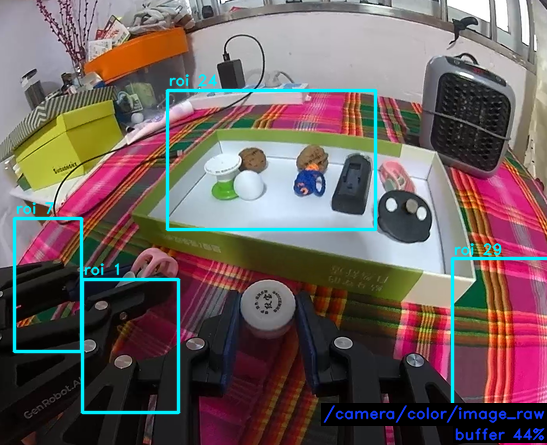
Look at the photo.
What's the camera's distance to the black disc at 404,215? 0.16 meters
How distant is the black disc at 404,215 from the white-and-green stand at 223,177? 0.15 meters
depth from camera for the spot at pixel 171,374 0.06 meters
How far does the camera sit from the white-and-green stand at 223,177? 0.20 meters
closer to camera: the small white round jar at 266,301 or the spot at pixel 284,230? the small white round jar at 266,301
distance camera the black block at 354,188 0.18 meters
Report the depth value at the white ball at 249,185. 0.20 meters
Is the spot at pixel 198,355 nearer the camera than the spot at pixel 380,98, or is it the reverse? the spot at pixel 198,355
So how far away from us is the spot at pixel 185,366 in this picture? 0.06 meters
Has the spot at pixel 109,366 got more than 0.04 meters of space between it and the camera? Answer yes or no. yes
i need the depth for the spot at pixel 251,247 0.14 meters
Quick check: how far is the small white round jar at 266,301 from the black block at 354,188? 0.12 meters
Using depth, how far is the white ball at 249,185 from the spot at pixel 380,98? 0.39 meters
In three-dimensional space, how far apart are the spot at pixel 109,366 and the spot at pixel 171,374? 0.02 meters
